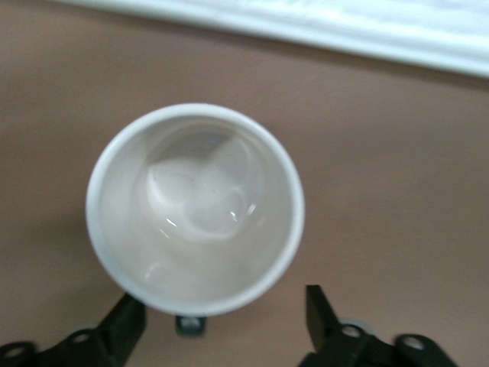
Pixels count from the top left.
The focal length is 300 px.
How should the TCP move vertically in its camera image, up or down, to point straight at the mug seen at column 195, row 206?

up

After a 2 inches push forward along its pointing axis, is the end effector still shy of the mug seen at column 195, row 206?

No.

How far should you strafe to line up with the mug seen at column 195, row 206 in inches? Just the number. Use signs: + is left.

0.9

